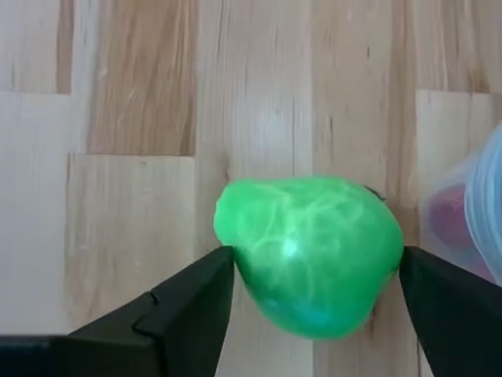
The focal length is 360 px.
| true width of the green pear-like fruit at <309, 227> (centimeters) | 5 |
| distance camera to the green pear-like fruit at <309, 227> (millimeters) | 95 |
